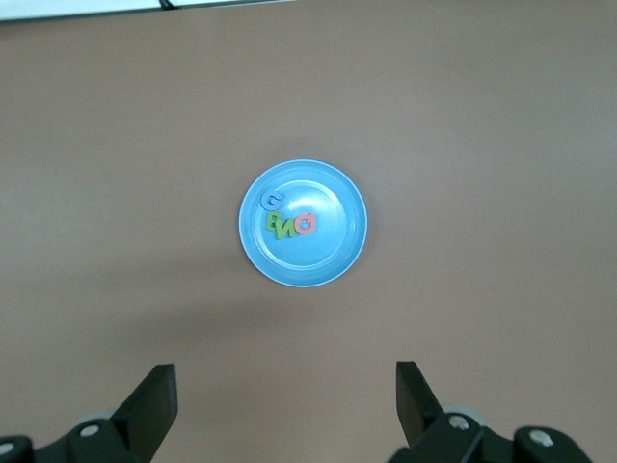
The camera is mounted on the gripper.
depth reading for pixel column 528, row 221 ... 24.0 inches
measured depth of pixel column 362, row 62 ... 23.0 inches
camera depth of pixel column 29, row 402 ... 23.8 inches
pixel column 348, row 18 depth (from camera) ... 22.8 inches
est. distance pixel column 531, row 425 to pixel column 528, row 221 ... 13.8 inches
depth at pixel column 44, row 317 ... 23.5 inches
